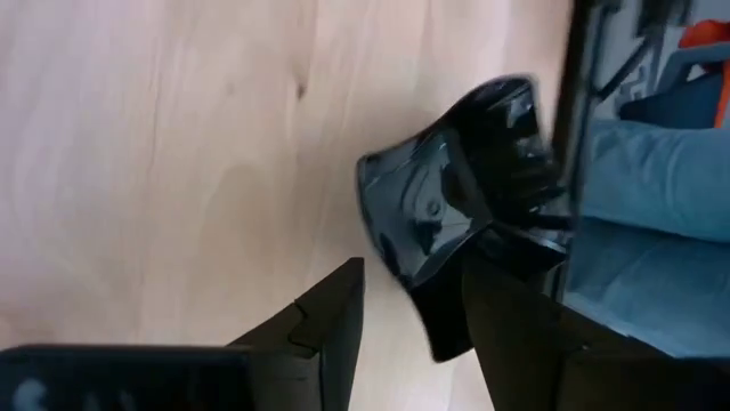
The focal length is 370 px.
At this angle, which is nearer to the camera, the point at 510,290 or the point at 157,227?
the point at 510,290

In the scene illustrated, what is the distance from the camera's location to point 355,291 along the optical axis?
0.092 m

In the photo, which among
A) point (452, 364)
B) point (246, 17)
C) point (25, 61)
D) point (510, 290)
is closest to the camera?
point (510, 290)

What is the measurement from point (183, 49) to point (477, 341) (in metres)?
0.128

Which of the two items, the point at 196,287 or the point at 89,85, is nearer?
the point at 89,85

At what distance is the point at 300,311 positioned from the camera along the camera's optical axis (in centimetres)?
7.2

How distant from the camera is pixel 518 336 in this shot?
0.073m

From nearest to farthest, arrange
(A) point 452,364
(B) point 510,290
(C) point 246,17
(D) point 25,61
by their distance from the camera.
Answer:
(B) point 510,290 < (D) point 25,61 < (C) point 246,17 < (A) point 452,364

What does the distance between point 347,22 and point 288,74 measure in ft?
0.112

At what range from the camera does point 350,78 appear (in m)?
0.152

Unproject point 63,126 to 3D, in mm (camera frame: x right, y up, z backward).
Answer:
(-91, 25, -109)

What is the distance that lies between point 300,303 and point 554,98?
0.668ft

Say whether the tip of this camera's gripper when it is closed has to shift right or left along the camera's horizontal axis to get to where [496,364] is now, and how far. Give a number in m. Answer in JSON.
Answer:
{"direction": "right", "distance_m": 0.019}

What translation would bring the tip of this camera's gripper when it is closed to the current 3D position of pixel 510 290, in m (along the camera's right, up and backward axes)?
(0.021, 0.001, 0.028)

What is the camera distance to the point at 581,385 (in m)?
0.055

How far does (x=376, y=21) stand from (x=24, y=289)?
155 mm

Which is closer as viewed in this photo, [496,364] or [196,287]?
[496,364]

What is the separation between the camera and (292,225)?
148 millimetres

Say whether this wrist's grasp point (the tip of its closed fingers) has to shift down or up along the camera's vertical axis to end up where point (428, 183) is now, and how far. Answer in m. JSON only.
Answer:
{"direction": "up", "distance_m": 0.029}

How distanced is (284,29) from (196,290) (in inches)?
3.99

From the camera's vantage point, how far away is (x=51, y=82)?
0.107 m

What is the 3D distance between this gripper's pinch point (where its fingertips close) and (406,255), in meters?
0.023

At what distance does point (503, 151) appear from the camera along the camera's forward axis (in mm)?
140

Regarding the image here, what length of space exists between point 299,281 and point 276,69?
0.084 meters

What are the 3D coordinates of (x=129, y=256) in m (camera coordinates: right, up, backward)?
(-0.079, -0.015, -0.122)

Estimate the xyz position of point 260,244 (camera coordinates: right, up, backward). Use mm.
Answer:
(-42, -14, -142)

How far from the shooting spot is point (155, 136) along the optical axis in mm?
121
